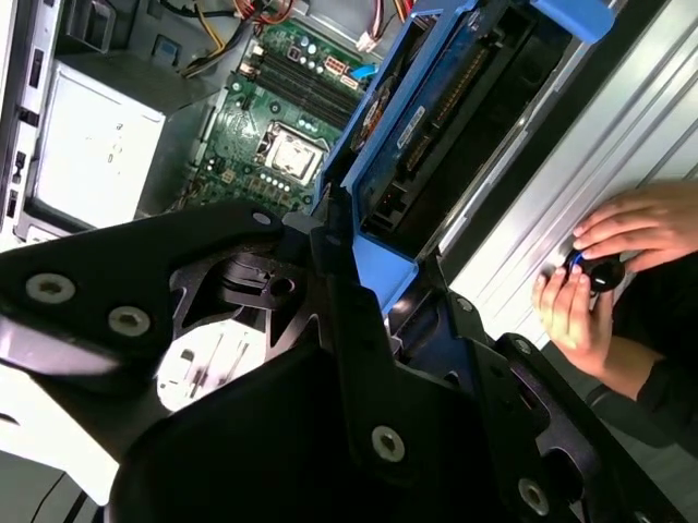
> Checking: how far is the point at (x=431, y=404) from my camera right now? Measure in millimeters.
83 mm
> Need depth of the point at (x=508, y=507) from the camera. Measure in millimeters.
65 mm
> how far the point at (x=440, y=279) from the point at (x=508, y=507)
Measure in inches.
3.1 in
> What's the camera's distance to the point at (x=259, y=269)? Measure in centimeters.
10.6 cm
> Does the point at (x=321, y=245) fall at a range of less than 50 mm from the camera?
no
